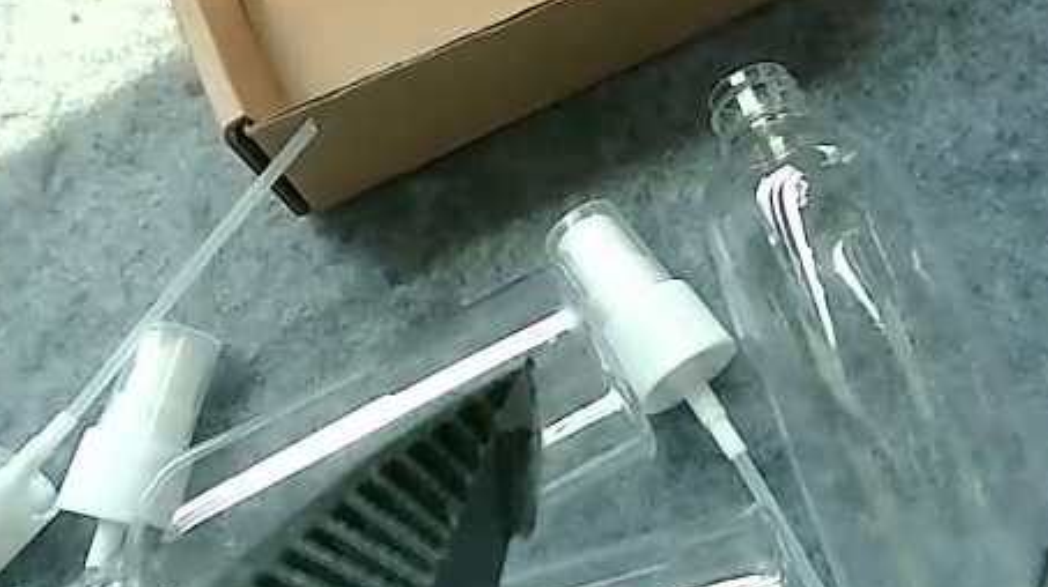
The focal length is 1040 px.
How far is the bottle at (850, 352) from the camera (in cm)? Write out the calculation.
Physical size ≈ 4.2 cm
Endpoints: (767, 385), (961, 309)
Apparent size = √((961 - 767)² + (385 - 309)²) = 208 px
Depth = focal length × physical size / apparent size = 1040 × 4.2 / 208 = 21.0 cm
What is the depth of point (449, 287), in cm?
22.8
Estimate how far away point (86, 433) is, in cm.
20.8
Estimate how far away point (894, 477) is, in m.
0.200
